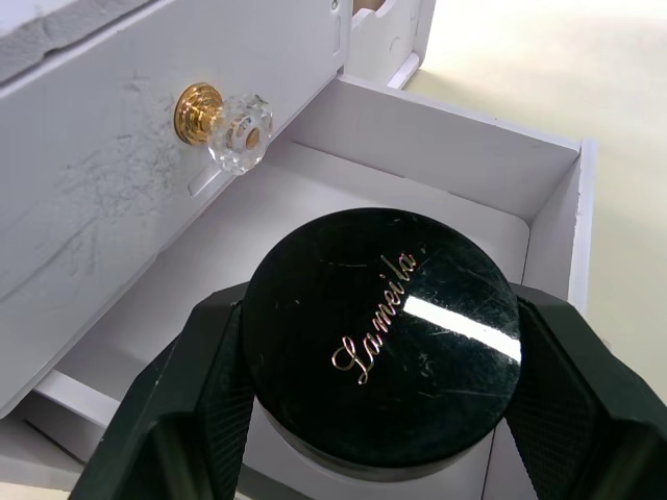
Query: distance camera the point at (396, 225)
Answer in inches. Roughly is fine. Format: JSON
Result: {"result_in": 3}
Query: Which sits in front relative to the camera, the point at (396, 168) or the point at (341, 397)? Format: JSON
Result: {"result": "point at (341, 397)"}
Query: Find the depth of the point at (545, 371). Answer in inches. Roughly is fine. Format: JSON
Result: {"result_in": 3}
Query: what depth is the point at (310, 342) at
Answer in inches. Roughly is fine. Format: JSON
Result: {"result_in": 3}
